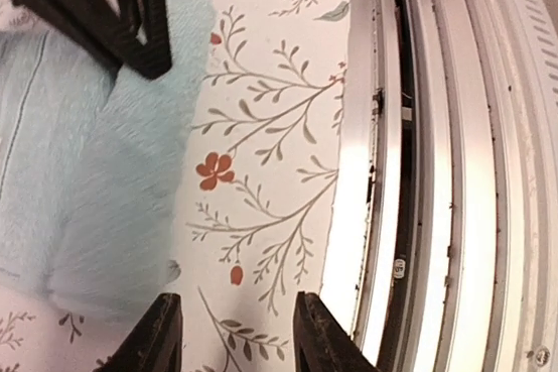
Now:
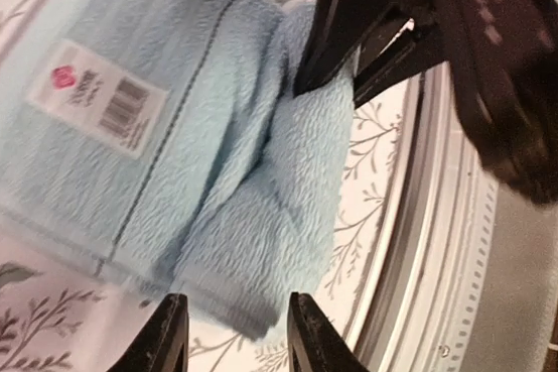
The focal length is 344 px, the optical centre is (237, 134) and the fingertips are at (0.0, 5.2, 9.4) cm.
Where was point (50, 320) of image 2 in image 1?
[5, 336]
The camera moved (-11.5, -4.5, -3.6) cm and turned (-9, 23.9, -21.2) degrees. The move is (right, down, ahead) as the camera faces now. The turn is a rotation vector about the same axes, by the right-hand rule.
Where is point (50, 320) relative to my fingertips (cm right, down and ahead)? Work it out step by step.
Same point in image 1: (5, 336)
Lens distortion: too large to triangulate
Estimated depth ~ 11.0 cm
Right of the camera ~ -7.5 cm
Down from the camera ~ 7.4 cm
From the fingertips = (right, down, depth) - fingertips = (-7.5, 7.4, 11.0) - (0.0, 5.2, 9.4) = (-7.5, 2.2, 1.6) cm
Between the fingers? no
